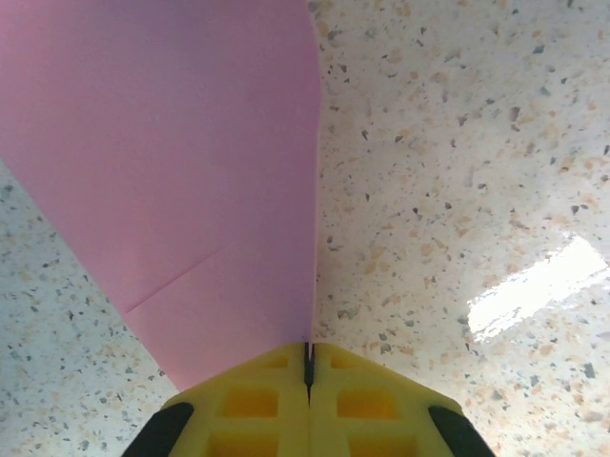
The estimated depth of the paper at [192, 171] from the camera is 111 mm.
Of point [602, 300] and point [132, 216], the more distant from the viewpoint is point [132, 216].
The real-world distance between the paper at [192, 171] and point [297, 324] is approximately 56 mm.
